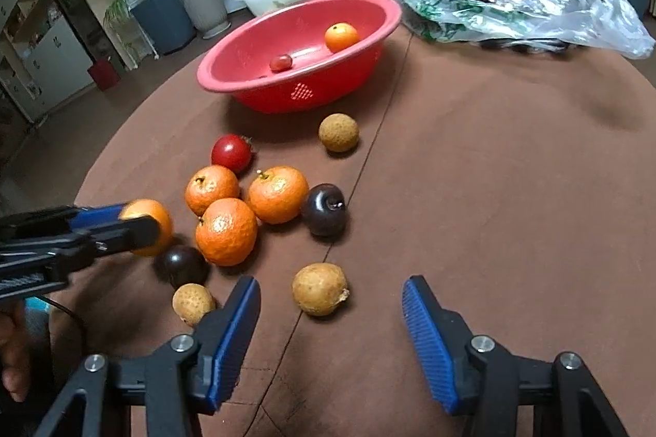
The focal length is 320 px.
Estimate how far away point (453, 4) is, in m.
0.236
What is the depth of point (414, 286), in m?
0.108
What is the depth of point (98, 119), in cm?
194.3
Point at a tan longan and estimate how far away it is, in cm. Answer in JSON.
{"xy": [319, 289], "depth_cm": 14.6}
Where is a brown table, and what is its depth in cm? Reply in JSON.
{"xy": [508, 205], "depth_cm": 16.5}
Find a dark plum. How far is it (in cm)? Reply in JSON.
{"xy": [181, 265], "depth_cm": 17.4}
